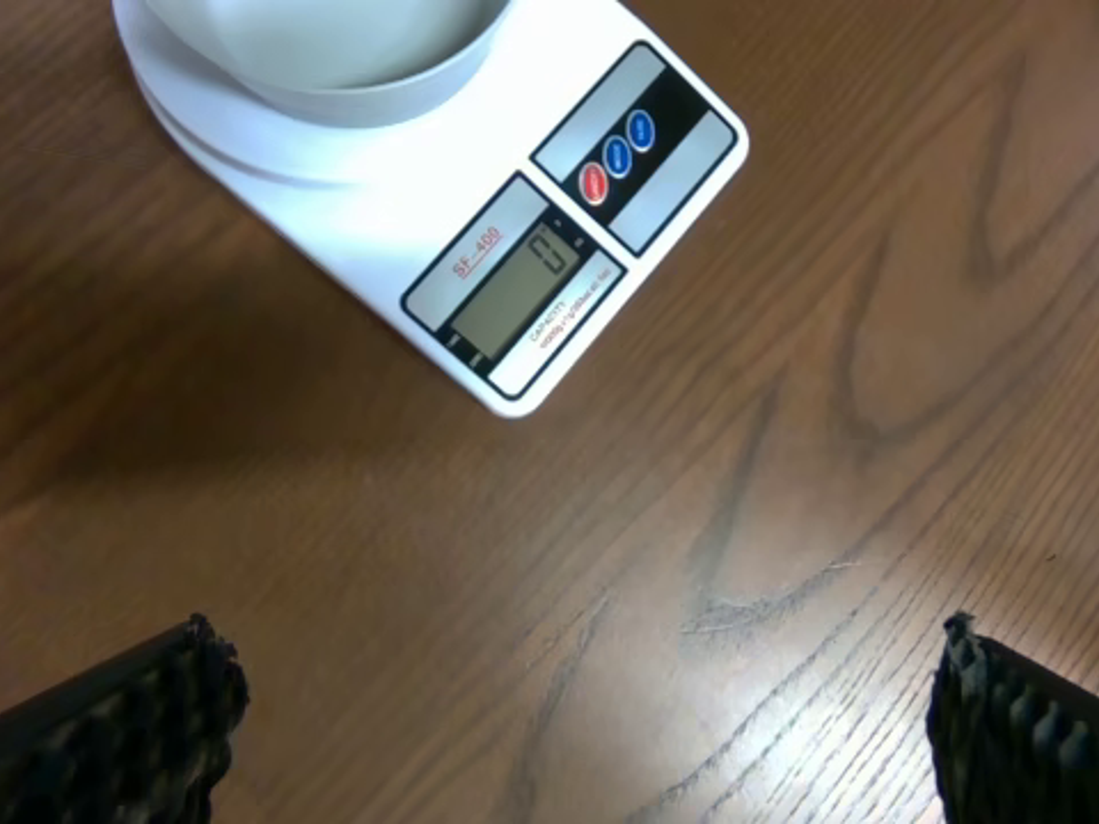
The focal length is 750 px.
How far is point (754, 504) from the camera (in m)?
0.296
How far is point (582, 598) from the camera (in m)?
0.282
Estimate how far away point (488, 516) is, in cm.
28.1
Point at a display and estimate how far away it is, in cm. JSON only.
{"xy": [527, 278], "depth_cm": 27.4}
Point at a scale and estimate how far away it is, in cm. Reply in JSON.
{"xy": [491, 216], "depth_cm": 27.1}
